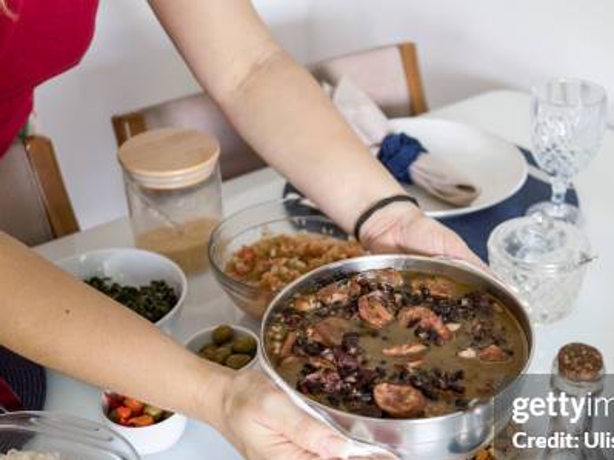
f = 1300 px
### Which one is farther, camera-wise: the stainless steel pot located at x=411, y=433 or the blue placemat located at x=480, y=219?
I'd go with the blue placemat.

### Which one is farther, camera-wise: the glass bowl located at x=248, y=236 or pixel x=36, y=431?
I'd go with the glass bowl located at x=248, y=236.

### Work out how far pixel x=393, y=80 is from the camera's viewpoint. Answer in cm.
I'd say 189.5 centimeters.

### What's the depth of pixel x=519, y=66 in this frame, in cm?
About 193.5 centimeters.

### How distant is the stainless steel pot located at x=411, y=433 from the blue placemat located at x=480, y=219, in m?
About 0.532 meters, straight-line.

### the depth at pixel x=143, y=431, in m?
1.190 meters, roughly.

